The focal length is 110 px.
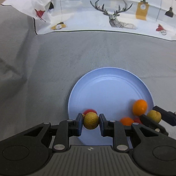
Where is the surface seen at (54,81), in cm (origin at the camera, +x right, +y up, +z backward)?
(-8.5, 1.7, -26.0)

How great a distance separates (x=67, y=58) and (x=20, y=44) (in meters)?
0.142

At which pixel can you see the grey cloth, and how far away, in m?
(36, 80), 0.262 m

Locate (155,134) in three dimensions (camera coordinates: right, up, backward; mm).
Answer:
(53, -37, -66)

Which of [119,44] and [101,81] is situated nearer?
[101,81]

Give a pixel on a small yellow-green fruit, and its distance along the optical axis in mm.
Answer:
[90, 120], 130 mm

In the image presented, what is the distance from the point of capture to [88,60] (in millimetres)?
291

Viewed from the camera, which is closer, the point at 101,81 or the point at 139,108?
the point at 139,108

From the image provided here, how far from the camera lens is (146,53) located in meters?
0.311

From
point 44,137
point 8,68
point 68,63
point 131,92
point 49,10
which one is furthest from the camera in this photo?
point 49,10

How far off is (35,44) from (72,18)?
0.198 metres

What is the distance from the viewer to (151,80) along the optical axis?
0.268 meters

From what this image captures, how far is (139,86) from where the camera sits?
0.239m

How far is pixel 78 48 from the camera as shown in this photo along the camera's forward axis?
1.018 ft

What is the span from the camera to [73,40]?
325 millimetres

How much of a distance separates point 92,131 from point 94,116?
3.49 inches

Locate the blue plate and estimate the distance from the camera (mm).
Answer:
(108, 86), 248 mm

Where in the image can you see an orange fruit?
[140,107]

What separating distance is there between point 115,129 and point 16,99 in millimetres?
236

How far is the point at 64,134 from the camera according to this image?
0.075 metres

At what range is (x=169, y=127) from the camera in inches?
8.04
